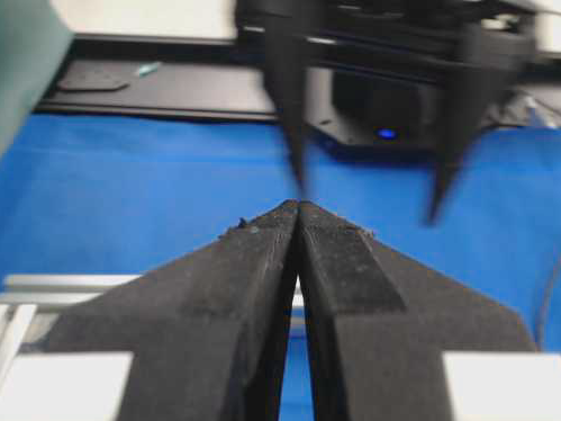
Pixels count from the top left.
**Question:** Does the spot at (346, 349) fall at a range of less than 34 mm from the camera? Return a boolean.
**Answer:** false

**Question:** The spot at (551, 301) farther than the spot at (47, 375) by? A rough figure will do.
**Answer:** 449 mm

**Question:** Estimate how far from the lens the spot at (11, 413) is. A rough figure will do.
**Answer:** 64 mm

